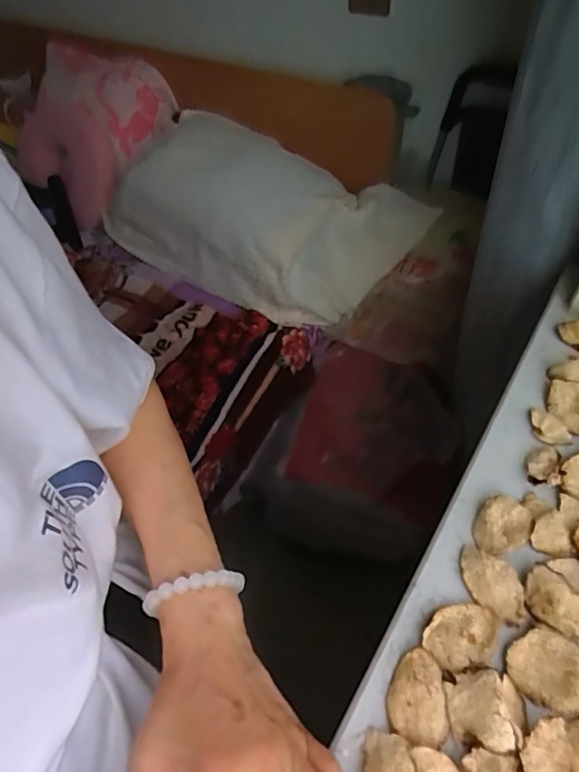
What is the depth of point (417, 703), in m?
0.308
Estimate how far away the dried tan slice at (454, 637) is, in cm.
33.3
